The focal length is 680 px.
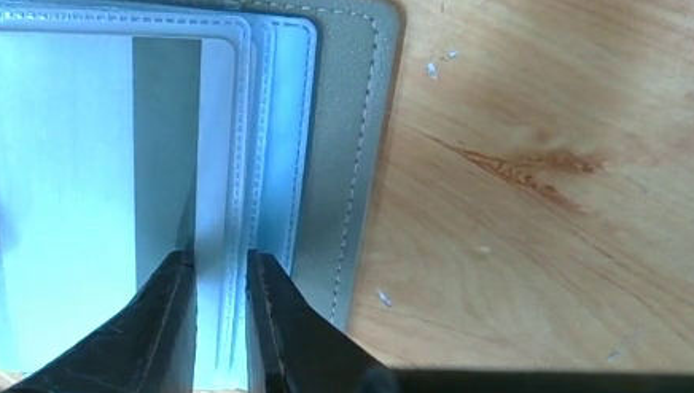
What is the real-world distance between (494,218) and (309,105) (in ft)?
0.137

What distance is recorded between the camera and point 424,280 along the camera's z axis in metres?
0.150

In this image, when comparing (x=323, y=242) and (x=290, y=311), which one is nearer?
(x=290, y=311)

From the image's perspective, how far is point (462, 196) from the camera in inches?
5.48

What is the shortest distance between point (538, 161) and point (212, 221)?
2.53 inches

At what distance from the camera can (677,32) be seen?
117mm

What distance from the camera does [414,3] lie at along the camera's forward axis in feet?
0.415

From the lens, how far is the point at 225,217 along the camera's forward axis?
142mm

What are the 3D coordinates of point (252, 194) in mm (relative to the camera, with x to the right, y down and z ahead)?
(-20, 0, 142)

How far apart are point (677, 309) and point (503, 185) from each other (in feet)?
0.123

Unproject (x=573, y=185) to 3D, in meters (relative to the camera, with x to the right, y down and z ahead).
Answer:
(0.040, -0.002, 0.132)

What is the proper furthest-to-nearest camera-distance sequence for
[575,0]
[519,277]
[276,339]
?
[519,277] > [575,0] > [276,339]

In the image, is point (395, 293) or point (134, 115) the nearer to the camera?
point (134, 115)

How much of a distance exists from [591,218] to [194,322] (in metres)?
0.080

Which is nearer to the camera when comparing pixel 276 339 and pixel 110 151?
pixel 276 339

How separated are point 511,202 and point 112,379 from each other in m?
0.086

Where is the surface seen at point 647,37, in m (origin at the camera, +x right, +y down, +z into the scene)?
(0.047, -0.025, 0.119)

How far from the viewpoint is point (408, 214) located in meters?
0.144

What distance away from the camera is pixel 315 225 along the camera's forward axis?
146 mm

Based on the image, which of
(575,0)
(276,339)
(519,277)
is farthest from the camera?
(519,277)

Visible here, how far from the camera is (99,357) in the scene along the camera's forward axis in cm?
8.4

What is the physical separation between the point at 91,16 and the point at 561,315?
0.108 metres

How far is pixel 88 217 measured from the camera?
0.138m
